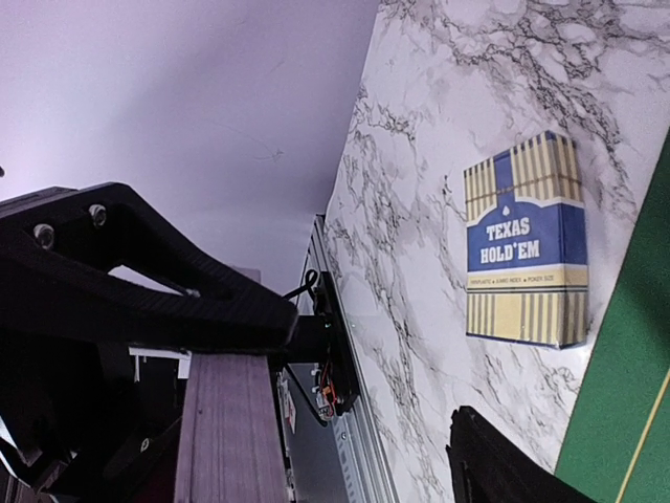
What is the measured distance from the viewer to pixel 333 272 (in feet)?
1.607

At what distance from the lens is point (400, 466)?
0.263 metres

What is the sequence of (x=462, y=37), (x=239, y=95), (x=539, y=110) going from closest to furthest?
(x=539, y=110) → (x=462, y=37) → (x=239, y=95)

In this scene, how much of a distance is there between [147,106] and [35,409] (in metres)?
0.461

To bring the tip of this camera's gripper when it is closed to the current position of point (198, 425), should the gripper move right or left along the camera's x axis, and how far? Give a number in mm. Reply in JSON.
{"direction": "left", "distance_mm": 22}

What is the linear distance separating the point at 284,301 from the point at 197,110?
0.454 metres

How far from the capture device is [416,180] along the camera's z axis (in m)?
0.280

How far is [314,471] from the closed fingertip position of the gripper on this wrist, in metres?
0.532

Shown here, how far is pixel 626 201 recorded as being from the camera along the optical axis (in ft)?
0.349

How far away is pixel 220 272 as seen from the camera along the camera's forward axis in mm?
88

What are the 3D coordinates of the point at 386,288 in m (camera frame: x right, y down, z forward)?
(0.055, 0.036, 0.324)

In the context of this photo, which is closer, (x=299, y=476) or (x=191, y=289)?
(x=191, y=289)

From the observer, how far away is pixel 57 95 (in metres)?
0.382

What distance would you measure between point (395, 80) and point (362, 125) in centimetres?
9.0

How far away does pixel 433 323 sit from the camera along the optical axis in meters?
0.244

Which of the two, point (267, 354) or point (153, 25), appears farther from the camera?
point (153, 25)

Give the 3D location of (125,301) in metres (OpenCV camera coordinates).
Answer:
(-0.039, 0.010, 0.063)

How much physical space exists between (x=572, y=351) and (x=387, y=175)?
242mm

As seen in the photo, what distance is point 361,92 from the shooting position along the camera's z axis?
41.5 cm

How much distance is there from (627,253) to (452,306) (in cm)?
12.8

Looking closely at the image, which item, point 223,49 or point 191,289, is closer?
point 191,289

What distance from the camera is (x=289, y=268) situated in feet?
2.225

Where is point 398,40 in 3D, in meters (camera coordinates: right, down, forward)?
(0.071, -0.208, 0.314)

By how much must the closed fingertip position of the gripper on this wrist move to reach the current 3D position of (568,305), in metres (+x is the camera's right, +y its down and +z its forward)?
(0.094, -0.030, 0.025)

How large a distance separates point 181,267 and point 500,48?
207 millimetres

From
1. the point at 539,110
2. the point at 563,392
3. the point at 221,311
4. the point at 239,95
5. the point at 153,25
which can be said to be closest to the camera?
the point at 221,311

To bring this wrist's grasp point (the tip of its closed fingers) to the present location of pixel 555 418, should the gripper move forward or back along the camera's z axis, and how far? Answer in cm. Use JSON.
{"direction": "forward", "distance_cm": 3.6}
